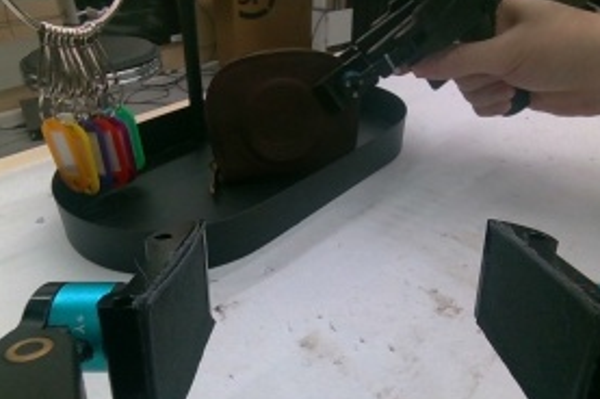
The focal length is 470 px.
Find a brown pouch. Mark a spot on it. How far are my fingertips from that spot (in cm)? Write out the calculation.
Where the fingertips would meet: pixel (343, 280), depth ≈ 11.4 cm
Brown pouch: pixel (276, 133), depth ≈ 33.1 cm
Forward = object depth − fingertip depth = 33.1 − 11.4 = 21.7 cm
Right of the fingertips ≈ -2.9 cm
Down from the fingertips ≈ -8.9 cm
Total distance = √(forward² + right² + down²) = √(21.7² + (-2.9)² + (-8.9)²) = 23.6 cm
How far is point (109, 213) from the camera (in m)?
0.312
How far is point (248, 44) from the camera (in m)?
2.549
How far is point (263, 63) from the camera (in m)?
0.309
